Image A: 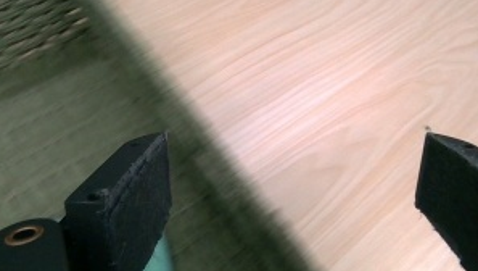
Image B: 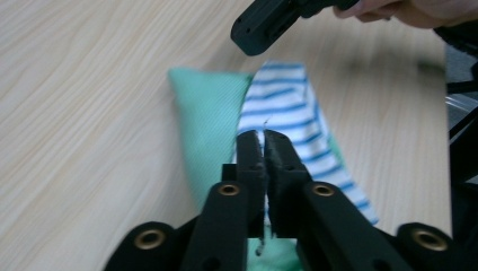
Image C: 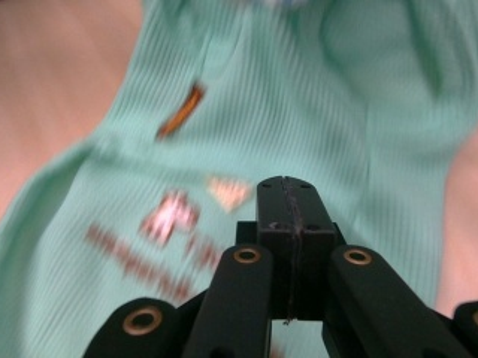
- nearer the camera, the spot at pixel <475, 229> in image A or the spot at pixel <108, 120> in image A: spot at pixel <475, 229> in image A
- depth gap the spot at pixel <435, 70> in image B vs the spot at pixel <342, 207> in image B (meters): 0.219
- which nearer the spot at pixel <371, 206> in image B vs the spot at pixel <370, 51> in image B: spot at pixel <371, 206> in image B
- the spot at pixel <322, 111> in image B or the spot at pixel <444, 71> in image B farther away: spot at pixel <444, 71> in image B
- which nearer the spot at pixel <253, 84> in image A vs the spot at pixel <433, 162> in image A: spot at pixel <433, 162> in image A
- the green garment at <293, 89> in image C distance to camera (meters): 0.171
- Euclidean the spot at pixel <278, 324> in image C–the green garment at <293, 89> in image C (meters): 0.115
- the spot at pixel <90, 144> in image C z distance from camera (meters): 0.174
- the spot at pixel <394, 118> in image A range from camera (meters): 0.294
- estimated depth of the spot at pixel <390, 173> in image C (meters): 0.145
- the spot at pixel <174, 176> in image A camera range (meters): 0.261
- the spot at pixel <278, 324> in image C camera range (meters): 0.111
